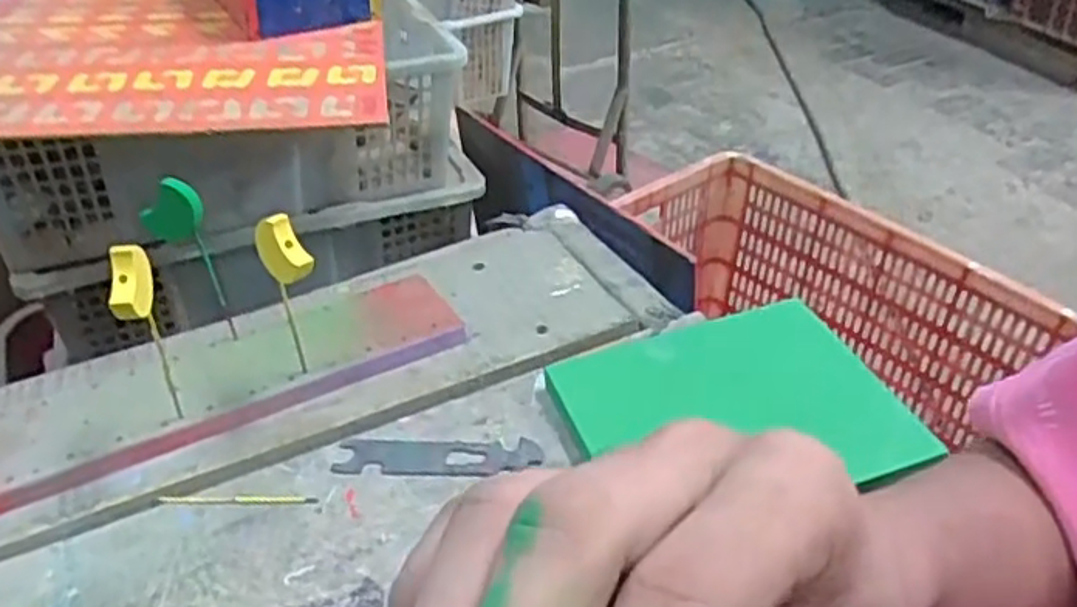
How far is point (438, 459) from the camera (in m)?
0.60
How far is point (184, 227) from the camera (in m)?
0.65
